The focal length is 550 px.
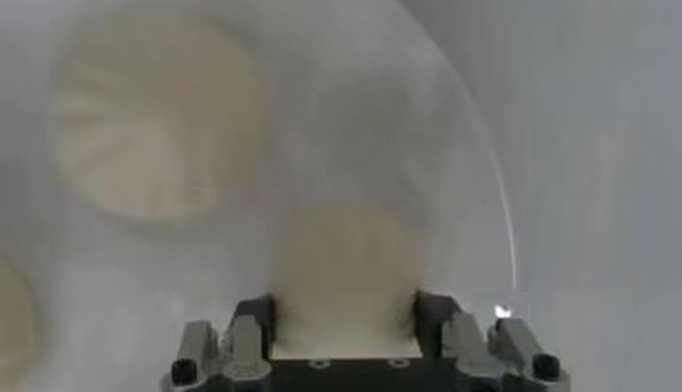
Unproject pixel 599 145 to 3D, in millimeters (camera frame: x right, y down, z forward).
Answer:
(136, -27, 294)

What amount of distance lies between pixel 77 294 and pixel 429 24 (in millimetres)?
193

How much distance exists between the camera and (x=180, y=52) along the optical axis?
214mm

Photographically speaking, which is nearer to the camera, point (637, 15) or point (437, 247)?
point (437, 247)

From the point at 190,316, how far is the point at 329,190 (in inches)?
3.07

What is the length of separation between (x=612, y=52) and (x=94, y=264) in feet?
0.901

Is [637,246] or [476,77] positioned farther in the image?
[637,246]

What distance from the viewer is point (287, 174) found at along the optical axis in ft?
0.768

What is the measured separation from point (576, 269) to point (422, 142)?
120 millimetres

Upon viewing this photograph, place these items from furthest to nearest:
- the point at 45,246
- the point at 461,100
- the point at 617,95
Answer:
1. the point at 617,95
2. the point at 461,100
3. the point at 45,246

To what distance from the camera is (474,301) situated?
0.832 feet

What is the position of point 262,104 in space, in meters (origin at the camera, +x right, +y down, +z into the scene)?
(-0.033, -0.038, 0.227)

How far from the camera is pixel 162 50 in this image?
0.212 meters

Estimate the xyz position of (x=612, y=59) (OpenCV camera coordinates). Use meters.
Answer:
(0.144, -0.073, 0.294)

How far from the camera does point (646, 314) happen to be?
1.018 feet

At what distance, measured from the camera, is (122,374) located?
21.8cm

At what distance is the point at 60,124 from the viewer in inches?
8.06

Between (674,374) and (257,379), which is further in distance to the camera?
(674,374)

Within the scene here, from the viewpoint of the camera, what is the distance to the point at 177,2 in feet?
0.682

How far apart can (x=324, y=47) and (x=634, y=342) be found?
0.771ft

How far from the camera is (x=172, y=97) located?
0.216 meters

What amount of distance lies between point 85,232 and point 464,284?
0.163 meters

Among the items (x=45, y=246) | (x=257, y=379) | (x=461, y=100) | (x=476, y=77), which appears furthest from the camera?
(x=476, y=77)
